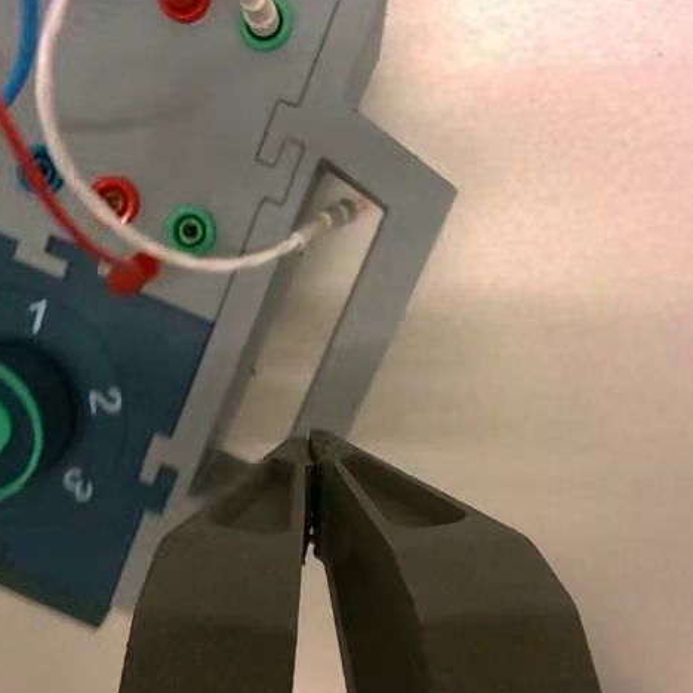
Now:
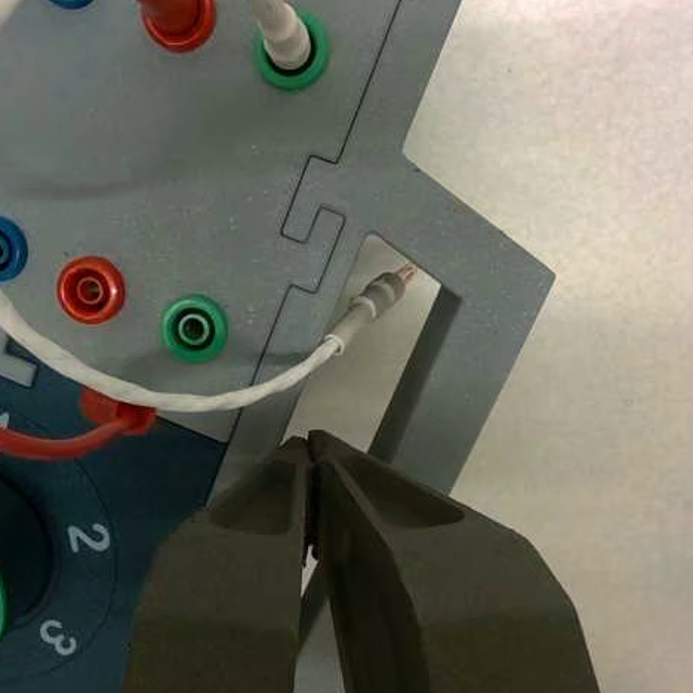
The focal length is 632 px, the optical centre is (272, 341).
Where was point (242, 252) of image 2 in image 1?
[227, 172]
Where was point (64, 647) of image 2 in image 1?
[82, 491]
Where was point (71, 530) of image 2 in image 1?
[92, 396]
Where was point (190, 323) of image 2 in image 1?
[187, 226]
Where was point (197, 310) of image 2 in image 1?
[193, 216]
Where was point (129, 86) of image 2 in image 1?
[146, 47]
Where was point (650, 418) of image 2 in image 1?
[569, 345]
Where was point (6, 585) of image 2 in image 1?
[44, 421]
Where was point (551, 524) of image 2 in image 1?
[488, 437]
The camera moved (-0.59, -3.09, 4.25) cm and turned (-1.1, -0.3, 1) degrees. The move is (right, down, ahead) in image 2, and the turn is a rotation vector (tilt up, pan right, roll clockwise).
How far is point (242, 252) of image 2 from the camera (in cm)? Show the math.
Match in image 1: (227, 172)
Lens distortion: small
Corrected for the turn = (227, 172) rotated by (1.1, 0.3, -1) degrees = (227, 160)
Shift in y = 160 - 252 = -92 px
Pixels from centre = 160 - 341 = -181 px
Depth = (focal length * move down - pixels from centre * move ahead) / shift = (632 * (-3.09) - (-181) * 4.25) / (-92) = (-1952.88 - (-769.25)) / (-92) = -1183.63 / (-92) = 12.9 cm
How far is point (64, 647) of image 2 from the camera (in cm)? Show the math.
Match in image 1: (82, 491)
Lens distortion: small
Corrected for the turn = (82, 491) rotated by (1.1, 0.3, -1) degrees = (89, 481)
Shift in y = 481 - 647 = -166 px
Pixels from centre = 481 - 341 = 140 px
Depth = (focal length * move down - pixels from centre * move ahead) / shift = (632 * (-3.09) - 140 * 4.25) / (-166) = (-1952.88 - 595) / (-166) = -2547.88 / (-166) = 15.3 cm
